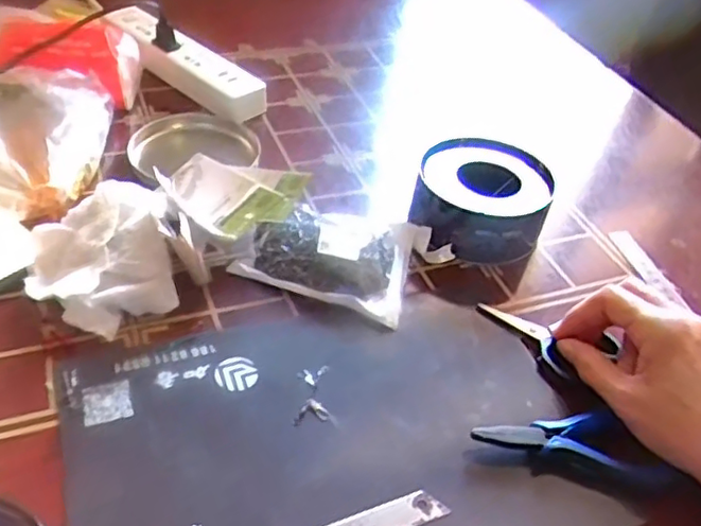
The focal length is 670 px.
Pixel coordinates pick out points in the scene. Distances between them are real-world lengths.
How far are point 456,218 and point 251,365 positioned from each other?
0.200 m

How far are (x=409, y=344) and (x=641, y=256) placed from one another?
0.239 meters

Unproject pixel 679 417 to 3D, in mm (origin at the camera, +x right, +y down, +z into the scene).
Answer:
(187, 88, 388)

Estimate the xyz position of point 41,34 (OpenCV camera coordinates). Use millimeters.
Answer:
(-297, -220, 637)

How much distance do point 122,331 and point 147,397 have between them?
0.195ft

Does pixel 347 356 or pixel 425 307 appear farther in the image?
pixel 425 307

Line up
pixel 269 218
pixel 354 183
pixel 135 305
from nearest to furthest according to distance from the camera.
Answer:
pixel 135 305 → pixel 269 218 → pixel 354 183

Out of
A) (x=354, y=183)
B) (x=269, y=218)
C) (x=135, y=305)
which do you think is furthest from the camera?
(x=354, y=183)

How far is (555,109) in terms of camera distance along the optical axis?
999mm

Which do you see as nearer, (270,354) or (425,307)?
(270,354)

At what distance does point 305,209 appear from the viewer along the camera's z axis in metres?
0.527

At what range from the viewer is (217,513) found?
364 millimetres

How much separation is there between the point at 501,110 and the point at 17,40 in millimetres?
734

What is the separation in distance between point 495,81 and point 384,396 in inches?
31.57

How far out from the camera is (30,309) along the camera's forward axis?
46.0 cm

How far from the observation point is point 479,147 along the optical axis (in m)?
0.571

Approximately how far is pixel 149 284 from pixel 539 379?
278 millimetres

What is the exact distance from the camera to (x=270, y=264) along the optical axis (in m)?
0.503

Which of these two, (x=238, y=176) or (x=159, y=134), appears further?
(x=159, y=134)

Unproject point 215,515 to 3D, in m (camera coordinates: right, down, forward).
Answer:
(-0.073, 0.138, 0.363)

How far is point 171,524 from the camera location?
35.6 centimetres

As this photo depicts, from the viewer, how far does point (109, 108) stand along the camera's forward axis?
63.1 cm

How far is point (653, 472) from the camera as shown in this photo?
0.402 metres
